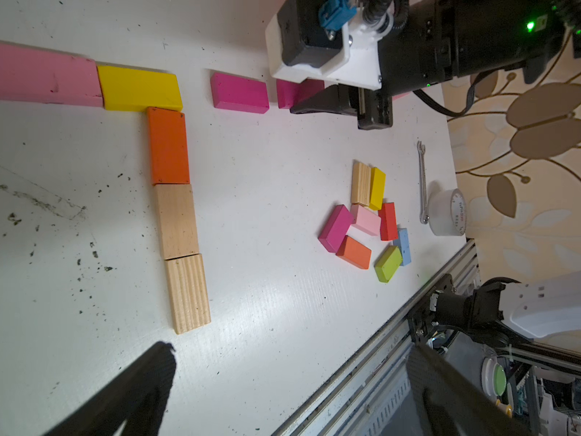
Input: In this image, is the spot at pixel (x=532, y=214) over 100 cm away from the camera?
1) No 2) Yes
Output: 1)
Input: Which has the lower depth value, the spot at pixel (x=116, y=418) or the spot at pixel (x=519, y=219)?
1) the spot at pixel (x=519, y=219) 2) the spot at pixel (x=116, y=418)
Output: 2)
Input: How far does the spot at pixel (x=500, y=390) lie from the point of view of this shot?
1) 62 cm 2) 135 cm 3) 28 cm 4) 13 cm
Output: 1)
